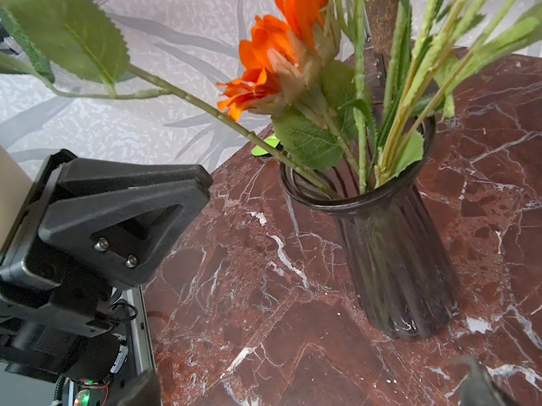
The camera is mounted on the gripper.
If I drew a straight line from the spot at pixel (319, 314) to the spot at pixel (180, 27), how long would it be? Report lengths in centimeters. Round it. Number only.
55
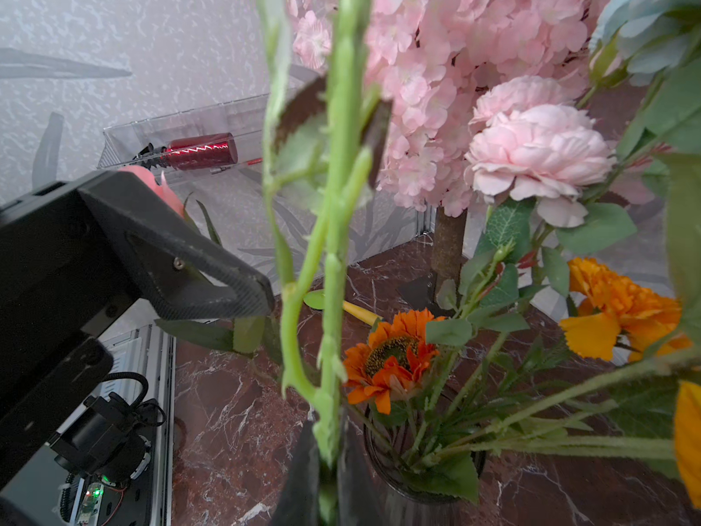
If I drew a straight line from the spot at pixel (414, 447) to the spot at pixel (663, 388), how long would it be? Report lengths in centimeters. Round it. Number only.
17
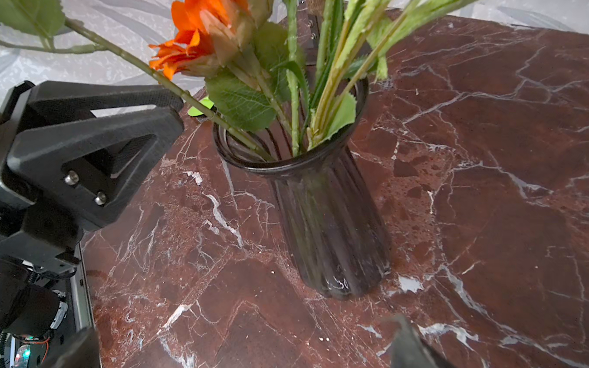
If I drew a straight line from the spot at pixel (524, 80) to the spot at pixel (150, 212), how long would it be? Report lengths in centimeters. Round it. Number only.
55
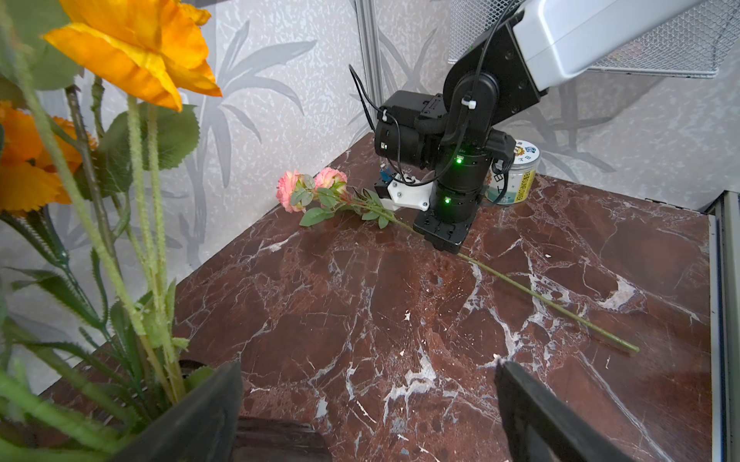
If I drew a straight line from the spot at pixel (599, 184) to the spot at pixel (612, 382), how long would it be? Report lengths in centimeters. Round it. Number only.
42
